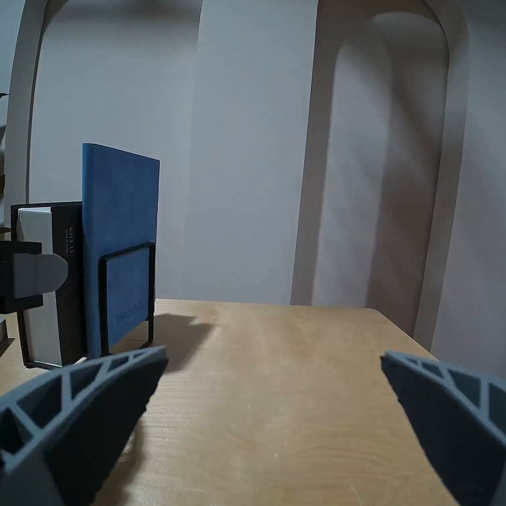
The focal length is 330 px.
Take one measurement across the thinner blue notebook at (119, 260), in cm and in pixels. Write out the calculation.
Actual span ≈ 20.9 cm
Opposite edges: (119, 340), (120, 150)
Span in pixels = √((120 − 119)² + (340 − 150)²) = 190 px
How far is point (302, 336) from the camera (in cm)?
51.4
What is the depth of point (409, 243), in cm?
176.4
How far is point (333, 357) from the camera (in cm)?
45.5
